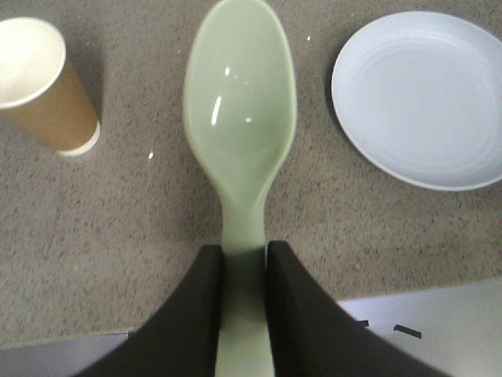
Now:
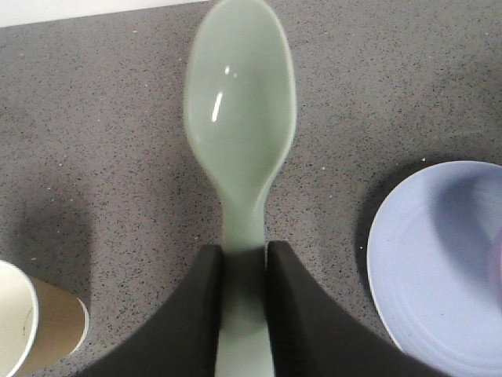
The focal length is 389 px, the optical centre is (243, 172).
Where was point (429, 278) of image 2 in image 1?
[384, 101]
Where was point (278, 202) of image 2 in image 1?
hidden
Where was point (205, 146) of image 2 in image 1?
moved
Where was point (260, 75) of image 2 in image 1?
moved
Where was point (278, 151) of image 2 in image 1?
moved
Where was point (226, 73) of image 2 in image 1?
moved
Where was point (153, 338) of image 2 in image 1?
on the gripper
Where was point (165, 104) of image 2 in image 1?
out of view
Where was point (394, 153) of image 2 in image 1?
[364, 15]
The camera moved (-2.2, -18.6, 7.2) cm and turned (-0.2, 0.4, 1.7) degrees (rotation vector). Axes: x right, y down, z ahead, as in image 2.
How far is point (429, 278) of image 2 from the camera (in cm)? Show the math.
In image 1: (384, 101)
Lens distortion: small
With the camera's turn undone = (384, 101) rotated by (0.2, -0.4, -1.7) degrees = (379, 96)
Parallax in y = 96 - 278 = -182 px
Pixels from centre = 96 - 172 = -76 px
Depth = (focal length * move down - pixels from centre * move ahead) / parallax = (389 * (-18.6) - (-76) * 7.2) / (-182) = (-7235.4 - (-547.2)) / (-182) = -6688.2 / (-182) = 36.7 cm
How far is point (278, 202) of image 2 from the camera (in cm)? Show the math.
In image 1: hidden, so can't triangulate
Estimated depth ~ 41.2 cm
